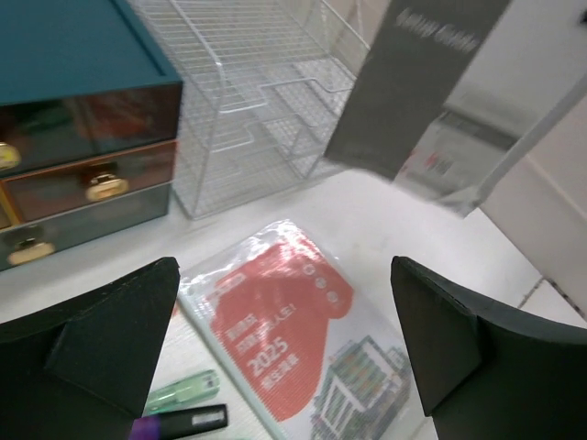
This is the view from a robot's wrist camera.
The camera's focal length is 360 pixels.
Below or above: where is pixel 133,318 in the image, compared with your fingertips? Pixel 133,318 appears below the fingertips in the image.
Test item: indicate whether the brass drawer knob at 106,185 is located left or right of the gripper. Looks like left.
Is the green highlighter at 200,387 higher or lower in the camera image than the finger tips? The green highlighter at 200,387 is lower in the camera image.
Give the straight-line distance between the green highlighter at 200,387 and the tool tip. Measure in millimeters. Around 314 mm to the green highlighter at 200,387.
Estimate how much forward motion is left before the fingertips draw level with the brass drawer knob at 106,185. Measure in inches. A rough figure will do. Looks like 7 in.
